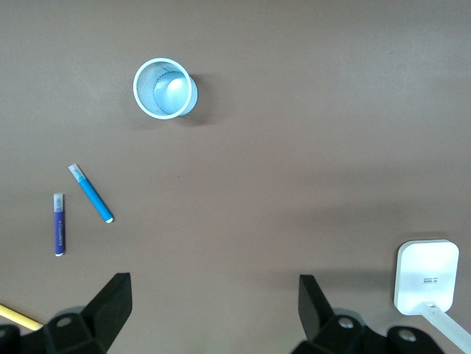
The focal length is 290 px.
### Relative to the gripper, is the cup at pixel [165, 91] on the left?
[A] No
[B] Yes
B

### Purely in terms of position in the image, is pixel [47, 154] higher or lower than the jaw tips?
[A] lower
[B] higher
B

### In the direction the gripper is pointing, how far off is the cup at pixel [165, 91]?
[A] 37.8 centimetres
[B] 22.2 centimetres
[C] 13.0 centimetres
A

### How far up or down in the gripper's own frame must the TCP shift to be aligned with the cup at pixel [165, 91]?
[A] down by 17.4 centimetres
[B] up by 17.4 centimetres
B

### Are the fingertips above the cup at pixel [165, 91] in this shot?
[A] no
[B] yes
A

